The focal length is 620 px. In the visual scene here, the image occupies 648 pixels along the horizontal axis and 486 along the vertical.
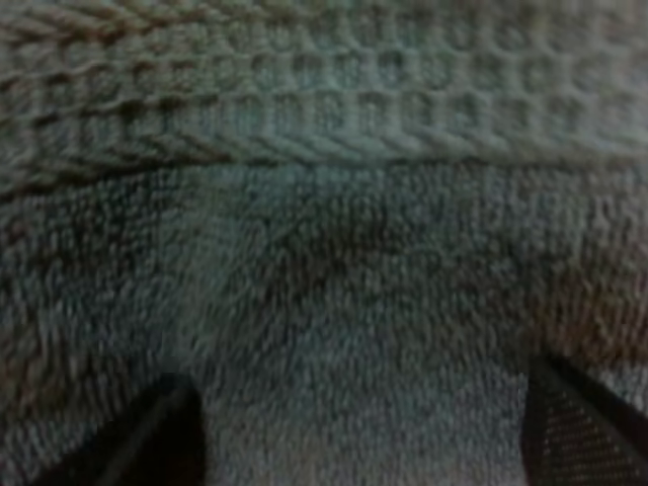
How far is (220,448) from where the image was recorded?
3.99 inches

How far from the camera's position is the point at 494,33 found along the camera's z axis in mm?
96

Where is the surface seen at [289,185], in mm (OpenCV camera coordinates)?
(-7, -10, 93)

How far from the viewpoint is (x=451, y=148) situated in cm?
9.3

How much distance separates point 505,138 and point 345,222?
0.027 meters

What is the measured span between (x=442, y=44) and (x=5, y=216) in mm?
70

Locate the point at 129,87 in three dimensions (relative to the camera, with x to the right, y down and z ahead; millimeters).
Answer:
(-30, -24, 90)

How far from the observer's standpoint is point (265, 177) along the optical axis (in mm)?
93

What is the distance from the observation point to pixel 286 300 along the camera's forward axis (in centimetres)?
9.6

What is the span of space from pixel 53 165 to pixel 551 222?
7.6cm

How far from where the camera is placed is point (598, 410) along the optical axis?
80mm

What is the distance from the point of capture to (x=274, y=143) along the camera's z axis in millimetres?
91

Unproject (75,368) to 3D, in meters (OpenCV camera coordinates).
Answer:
(-0.041, 0.018, 0.097)

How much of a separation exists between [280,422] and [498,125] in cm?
5.8

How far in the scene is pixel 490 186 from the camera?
0.095 meters

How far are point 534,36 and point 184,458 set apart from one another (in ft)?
0.276

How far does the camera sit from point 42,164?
0.297 ft
